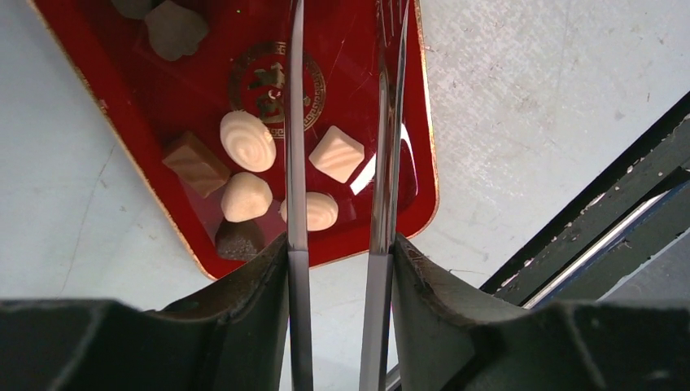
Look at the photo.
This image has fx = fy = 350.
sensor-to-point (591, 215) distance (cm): 30.4
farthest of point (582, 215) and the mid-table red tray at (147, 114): point (582, 215)
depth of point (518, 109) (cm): 23.9
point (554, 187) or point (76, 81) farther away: point (554, 187)
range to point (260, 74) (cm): 19.5
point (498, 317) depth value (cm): 6.1
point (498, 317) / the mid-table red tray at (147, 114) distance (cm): 20.3
